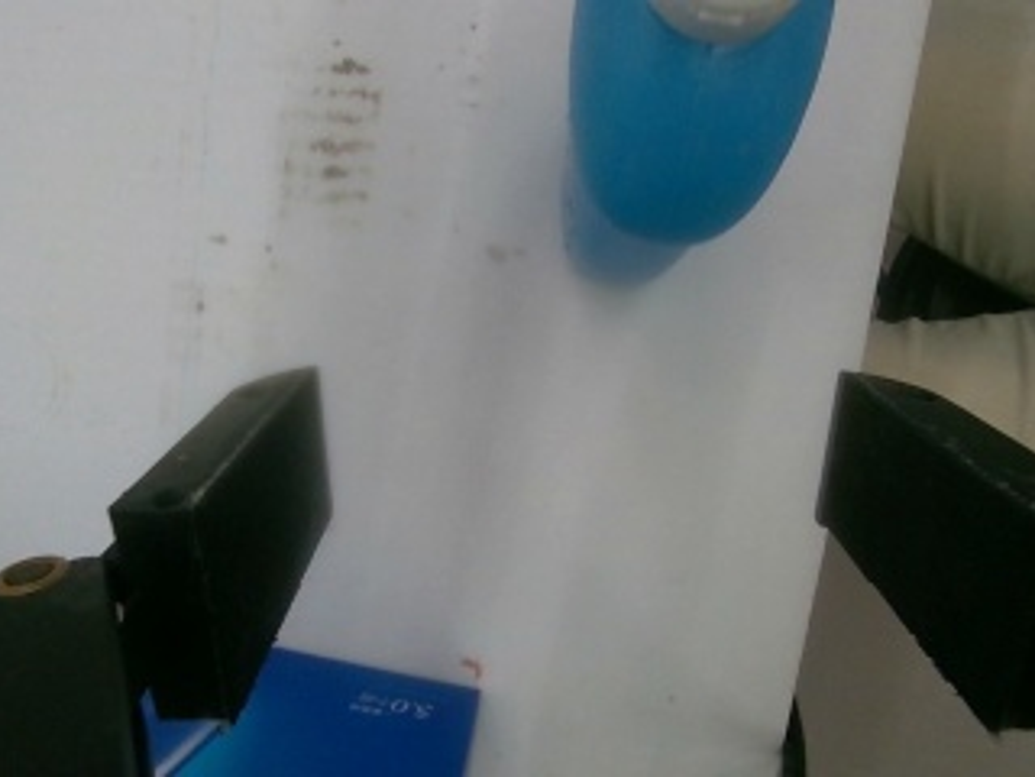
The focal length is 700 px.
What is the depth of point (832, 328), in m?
0.30
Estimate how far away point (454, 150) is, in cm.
30.3
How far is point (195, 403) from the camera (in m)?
0.32
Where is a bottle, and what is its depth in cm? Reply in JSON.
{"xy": [693, 69], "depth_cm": 13.0}
